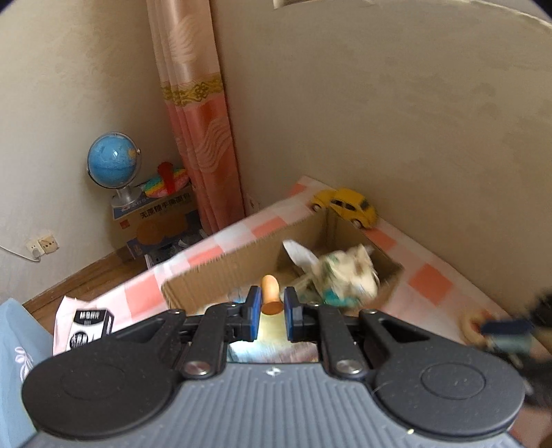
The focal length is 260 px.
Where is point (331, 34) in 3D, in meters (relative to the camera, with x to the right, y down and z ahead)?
(0.094, -0.319, 0.318)

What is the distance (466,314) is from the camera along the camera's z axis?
0.25 m

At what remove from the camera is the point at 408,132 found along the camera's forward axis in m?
0.31

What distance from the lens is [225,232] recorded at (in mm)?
429

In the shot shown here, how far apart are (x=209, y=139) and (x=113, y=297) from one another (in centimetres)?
55.4

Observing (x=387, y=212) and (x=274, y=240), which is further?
(x=387, y=212)

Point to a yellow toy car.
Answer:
(348,205)

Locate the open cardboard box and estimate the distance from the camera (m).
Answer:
[221, 276], 0.301 m

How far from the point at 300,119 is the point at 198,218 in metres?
0.69

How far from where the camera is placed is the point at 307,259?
12.37 inches

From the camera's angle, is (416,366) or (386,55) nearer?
(416,366)

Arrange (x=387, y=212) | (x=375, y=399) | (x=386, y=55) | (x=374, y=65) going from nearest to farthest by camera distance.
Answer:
1. (x=375, y=399)
2. (x=386, y=55)
3. (x=374, y=65)
4. (x=387, y=212)

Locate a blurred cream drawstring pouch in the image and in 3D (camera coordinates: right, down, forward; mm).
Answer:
[348, 276], at (70, 41, 231)

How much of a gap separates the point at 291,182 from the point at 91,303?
514 mm

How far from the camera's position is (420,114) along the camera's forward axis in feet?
0.91

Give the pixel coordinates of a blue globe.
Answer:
(112, 165)

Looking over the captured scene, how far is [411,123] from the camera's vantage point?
297mm

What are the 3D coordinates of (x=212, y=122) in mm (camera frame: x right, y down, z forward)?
(-183, -329, 710)

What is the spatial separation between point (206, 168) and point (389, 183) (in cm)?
56.7

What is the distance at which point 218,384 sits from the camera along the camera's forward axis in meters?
0.05

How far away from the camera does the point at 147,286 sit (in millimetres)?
350
